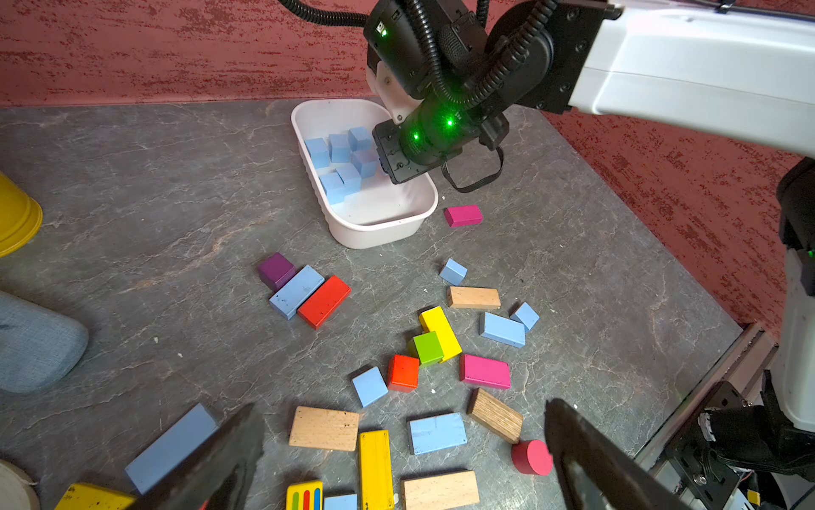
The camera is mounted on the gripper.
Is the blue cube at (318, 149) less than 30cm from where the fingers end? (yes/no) No
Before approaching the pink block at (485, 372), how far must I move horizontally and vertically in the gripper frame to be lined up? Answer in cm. Right by 9.9cm, down by 19.1cm
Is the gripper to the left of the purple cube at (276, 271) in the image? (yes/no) No
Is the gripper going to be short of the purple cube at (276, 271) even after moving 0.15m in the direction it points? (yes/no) Yes
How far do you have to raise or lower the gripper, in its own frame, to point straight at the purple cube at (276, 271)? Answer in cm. Down by 7.9cm
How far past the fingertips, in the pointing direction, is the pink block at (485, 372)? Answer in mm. 187mm
